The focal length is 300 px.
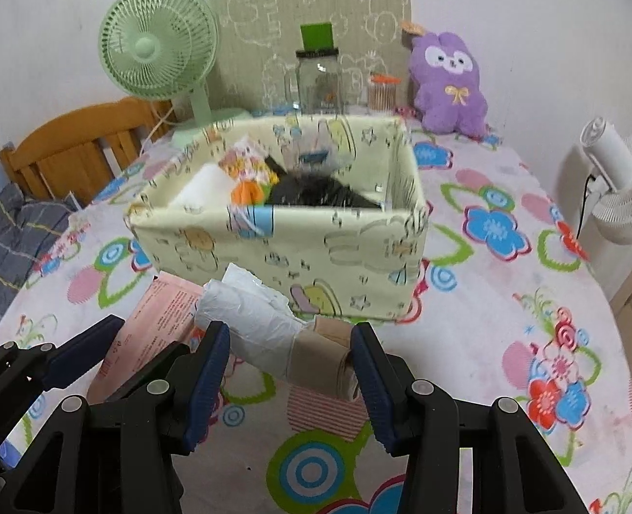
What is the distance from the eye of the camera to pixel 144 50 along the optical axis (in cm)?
31.5

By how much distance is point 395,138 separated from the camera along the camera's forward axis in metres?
0.245

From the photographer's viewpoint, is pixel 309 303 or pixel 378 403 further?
pixel 309 303

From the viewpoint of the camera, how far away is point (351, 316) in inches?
8.51

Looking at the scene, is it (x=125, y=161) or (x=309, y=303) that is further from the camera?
(x=125, y=161)

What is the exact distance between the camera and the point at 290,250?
0.173 metres

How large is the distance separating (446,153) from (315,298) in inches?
13.02

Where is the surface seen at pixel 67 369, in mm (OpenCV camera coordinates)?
(-113, 53, 95)

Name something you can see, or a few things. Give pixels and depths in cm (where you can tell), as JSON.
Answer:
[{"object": "white fan", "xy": [623, 193]}, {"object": "pale yellow cartoon-print fabric box", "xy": [292, 242], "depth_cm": 16.7}, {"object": "small orange-lidded container", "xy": [382, 93], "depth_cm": 48.1}, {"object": "pink packet", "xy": [156, 320], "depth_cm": 13.5}]

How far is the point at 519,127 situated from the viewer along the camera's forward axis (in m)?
0.538

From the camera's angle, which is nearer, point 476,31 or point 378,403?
point 378,403

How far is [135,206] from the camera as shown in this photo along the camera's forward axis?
178mm

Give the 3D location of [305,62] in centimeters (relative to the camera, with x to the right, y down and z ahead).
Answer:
(-1.1, -31.6, 41.5)

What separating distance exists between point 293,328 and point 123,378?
8.8 centimetres

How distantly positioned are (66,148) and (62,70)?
0.269 m

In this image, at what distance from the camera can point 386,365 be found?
0.092m

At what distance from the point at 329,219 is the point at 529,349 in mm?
187

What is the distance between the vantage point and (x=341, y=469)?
0.475 feet
